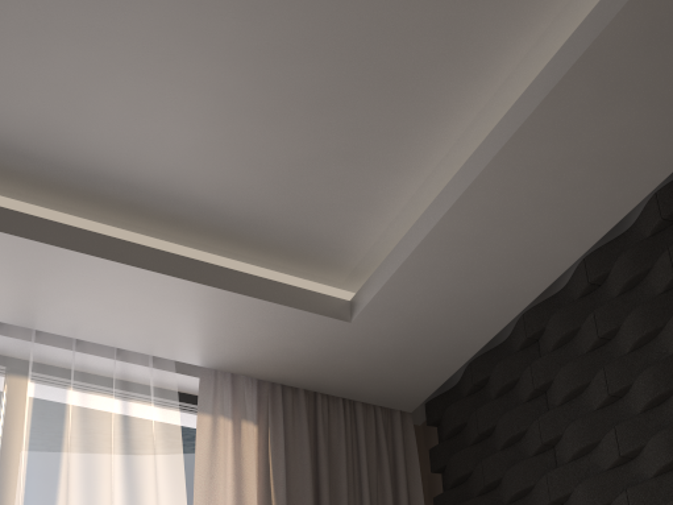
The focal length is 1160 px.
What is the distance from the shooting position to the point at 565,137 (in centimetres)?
325

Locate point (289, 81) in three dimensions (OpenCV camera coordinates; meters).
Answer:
(-0.13, -0.48, 3.28)

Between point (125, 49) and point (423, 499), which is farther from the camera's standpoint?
point (423, 499)

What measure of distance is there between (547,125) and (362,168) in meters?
0.68

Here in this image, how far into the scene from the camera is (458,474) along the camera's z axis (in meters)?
4.34

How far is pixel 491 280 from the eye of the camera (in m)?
3.91

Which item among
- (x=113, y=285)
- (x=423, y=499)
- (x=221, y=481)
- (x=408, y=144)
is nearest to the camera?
(x=408, y=144)

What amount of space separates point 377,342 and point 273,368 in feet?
1.41

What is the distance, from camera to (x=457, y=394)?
4.55 metres

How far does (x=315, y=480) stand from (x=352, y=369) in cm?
45

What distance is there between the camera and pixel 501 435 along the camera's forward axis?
4111 mm

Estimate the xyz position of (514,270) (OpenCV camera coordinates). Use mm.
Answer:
(597, 62, 3868)

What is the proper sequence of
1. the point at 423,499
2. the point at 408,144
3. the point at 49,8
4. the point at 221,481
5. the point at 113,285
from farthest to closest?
the point at 423,499
the point at 221,481
the point at 113,285
the point at 408,144
the point at 49,8

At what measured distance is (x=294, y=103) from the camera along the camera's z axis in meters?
3.37

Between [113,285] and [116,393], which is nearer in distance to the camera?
[113,285]

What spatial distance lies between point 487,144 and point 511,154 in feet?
0.29

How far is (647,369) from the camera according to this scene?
11.1 feet

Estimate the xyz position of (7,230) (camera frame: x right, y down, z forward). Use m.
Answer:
(-1.00, -0.07, 3.56)

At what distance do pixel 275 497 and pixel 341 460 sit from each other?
371 mm

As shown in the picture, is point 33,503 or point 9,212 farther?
point 33,503

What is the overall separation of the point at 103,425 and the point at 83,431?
70mm

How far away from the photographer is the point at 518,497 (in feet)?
13.0

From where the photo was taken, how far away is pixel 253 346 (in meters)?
4.25
